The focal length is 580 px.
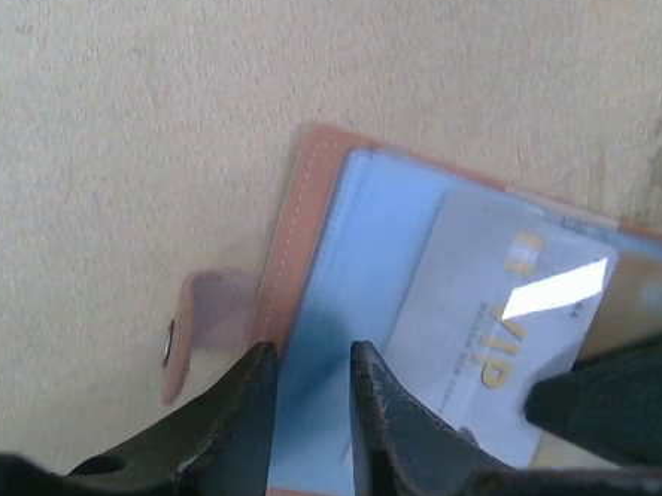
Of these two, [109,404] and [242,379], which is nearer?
[242,379]

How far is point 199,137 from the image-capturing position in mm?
145

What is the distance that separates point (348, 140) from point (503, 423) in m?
0.095

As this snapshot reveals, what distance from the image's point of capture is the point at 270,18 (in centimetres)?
14.4

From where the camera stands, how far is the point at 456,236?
0.521 feet

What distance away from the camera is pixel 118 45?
13.7 centimetres

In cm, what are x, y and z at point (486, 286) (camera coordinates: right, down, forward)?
(4.4, 1.1, 16.3)

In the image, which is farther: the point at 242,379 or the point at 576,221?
the point at 576,221

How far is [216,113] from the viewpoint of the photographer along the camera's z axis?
145 millimetres

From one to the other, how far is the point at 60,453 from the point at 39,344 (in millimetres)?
30

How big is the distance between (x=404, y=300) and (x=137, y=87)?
0.285ft

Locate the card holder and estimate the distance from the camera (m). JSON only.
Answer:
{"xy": [376, 252], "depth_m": 0.156}

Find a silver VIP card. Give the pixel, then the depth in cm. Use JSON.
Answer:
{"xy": [486, 328], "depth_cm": 16.4}

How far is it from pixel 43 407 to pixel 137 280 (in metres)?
0.040

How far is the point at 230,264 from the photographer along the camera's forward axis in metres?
0.152

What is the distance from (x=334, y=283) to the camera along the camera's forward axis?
155mm

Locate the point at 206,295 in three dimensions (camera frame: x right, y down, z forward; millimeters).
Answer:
(-32, 12, 152)

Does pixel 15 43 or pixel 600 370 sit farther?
pixel 600 370

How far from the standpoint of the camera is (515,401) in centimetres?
17.0
